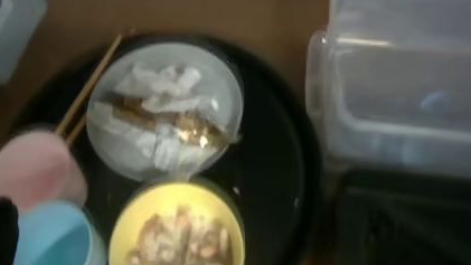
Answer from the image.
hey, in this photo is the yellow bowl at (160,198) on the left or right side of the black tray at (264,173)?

left

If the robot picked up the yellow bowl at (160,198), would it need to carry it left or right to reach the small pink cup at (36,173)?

left

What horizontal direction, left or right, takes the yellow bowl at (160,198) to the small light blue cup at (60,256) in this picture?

left

